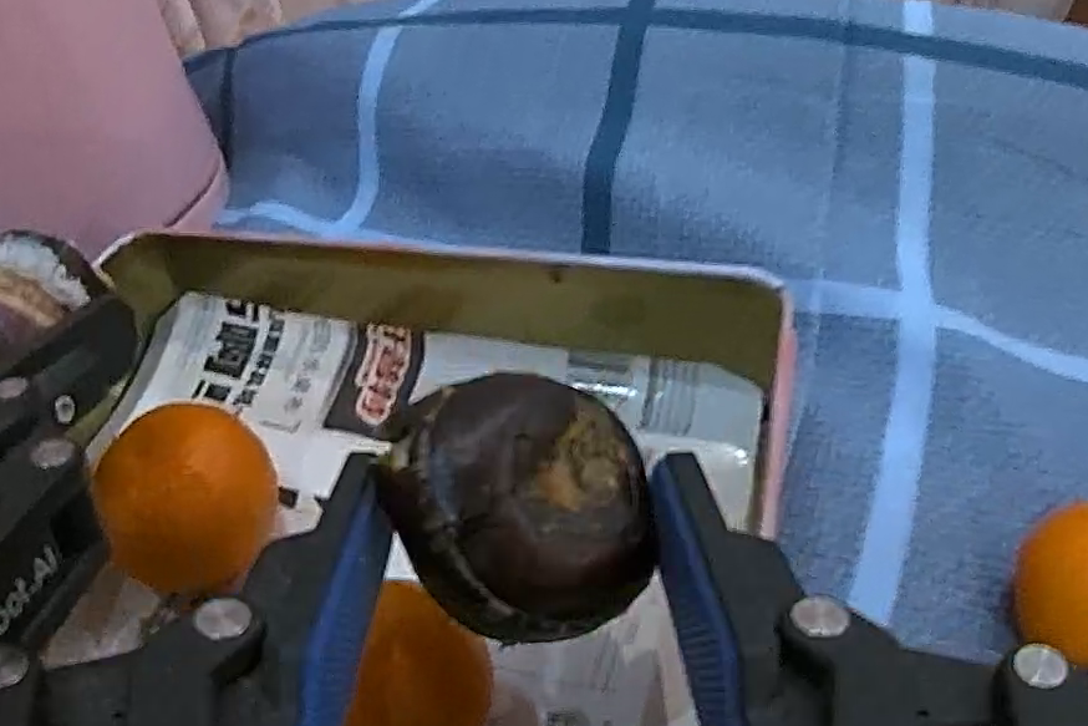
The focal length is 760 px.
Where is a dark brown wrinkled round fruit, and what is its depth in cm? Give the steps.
Position in the image: (513, 483)
Edge pixels: (479, 377), (563, 638)
Size in pixels = √((563 - 479)² + (638 - 377)²) = 274 px
True size ≈ 4.1 cm
Distance from the camera = focal length × true size / size in pixels = 760 × 4.1 / 274 = 11.4 cm
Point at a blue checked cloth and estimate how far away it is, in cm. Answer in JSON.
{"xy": [1052, 253], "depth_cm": 19.5}
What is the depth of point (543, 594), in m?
0.099
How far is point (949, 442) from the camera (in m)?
0.167
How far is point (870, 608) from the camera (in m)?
0.141
